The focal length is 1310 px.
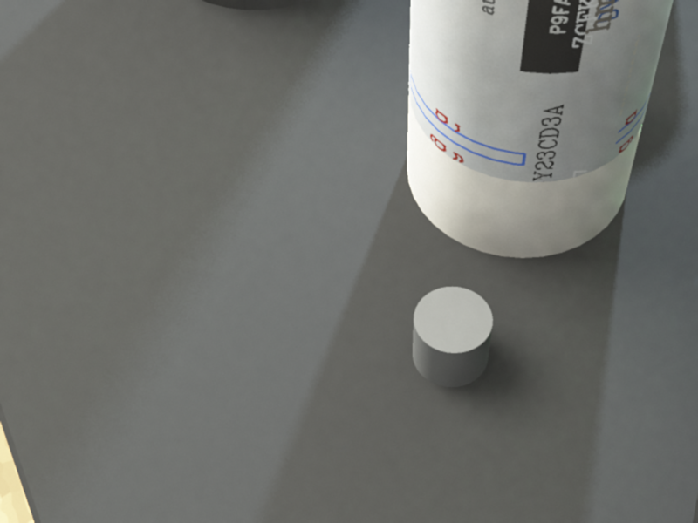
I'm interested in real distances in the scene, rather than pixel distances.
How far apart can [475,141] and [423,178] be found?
0.04 metres

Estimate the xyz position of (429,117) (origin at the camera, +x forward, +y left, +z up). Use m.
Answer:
(0.402, -0.025, 0.044)

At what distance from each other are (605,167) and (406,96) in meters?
0.10

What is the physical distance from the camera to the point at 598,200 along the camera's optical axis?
0.42m

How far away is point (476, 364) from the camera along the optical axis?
398 millimetres

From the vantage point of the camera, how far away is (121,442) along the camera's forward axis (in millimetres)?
396

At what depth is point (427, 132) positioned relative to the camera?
0.41 m

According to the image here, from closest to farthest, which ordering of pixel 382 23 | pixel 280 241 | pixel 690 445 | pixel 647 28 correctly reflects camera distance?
pixel 647 28, pixel 690 445, pixel 280 241, pixel 382 23

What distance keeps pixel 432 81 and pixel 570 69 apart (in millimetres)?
46

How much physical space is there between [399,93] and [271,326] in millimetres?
108

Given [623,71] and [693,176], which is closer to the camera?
[623,71]

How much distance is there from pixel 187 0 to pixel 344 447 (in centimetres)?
20.2

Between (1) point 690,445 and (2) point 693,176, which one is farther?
(2) point 693,176

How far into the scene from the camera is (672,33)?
489 mm

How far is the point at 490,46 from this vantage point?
35.7 cm

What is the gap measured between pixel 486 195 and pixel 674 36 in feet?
0.42

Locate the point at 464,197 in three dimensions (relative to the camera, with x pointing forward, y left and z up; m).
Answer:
(0.415, -0.037, 0.020)

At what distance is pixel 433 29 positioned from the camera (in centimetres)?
37.1

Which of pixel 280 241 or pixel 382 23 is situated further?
pixel 382 23

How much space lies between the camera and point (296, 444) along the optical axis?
0.39m

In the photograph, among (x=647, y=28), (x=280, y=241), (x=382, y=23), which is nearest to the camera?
(x=647, y=28)

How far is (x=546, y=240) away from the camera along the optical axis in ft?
1.39

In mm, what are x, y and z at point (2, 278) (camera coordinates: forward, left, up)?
(431, 114, -6)
